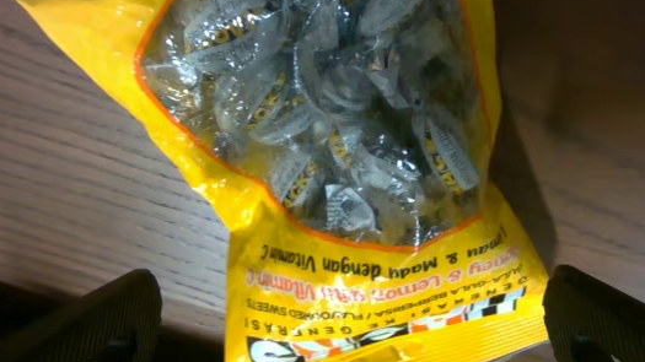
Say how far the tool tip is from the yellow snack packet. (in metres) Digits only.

0.060

